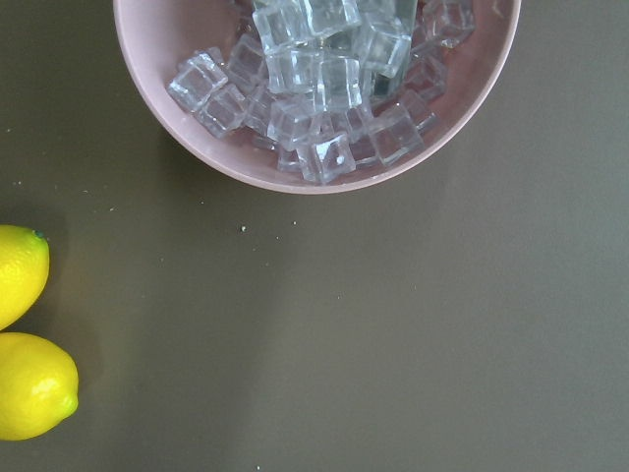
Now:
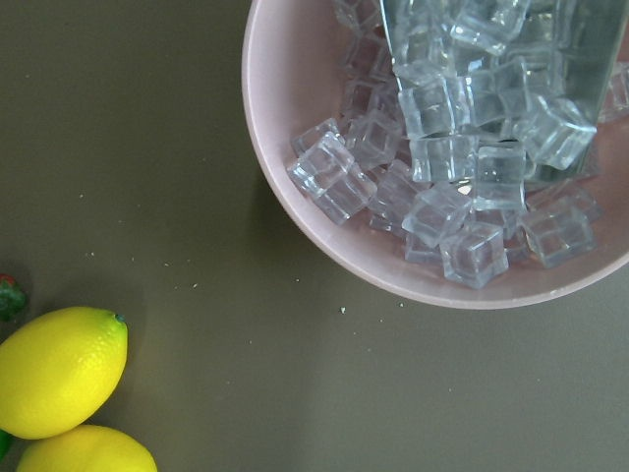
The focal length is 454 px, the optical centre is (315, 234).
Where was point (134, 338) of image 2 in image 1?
[57, 257]
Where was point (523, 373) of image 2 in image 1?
[402, 281]
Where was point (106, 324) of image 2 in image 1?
[25, 237]
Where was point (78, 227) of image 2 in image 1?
[6, 159]
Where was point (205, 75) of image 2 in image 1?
hidden
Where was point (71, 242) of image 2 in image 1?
[0, 172]
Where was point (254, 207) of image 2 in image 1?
[162, 138]
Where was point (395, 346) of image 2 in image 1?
[290, 260]
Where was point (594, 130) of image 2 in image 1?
[408, 39]
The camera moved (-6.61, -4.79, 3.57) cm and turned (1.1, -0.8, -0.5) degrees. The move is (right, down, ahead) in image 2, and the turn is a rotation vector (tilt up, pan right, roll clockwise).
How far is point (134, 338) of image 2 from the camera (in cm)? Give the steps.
Same point in image 1: (57, 257)
Lens distortion: small
With the camera's turn undone = (57, 257) rotated by (-1.1, 0.8, 0.5) degrees = (65, 263)
Shift in y = 263 - 338 = -75 px
Pixels from centre = 263 - 234 = 29 px
Depth = (focal length * move down - pixels from centre * move ahead) / shift = (454 * (-4.79) - 29 * 3.57) / (-75) = (-2174.66 - 103.53) / (-75) = -2278.19 / (-75) = 30.4 cm
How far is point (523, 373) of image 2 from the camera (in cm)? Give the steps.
Same point in image 1: (402, 281)
Lens distortion: small
With the camera's turn undone = (402, 281) rotated by (-1.1, 0.8, 0.5) degrees = (408, 291)
Shift in x = 408 - 523 = -115 px
Pixels from centre = 408 - 315 = 93 px
Depth = (focal length * move right - pixels from centre * move ahead) / shift = (454 * (-6.61) - 93 * 3.57) / (-115) = (-3000.94 - 332.01) / (-115) = -3332.95 / (-115) = 29.0 cm
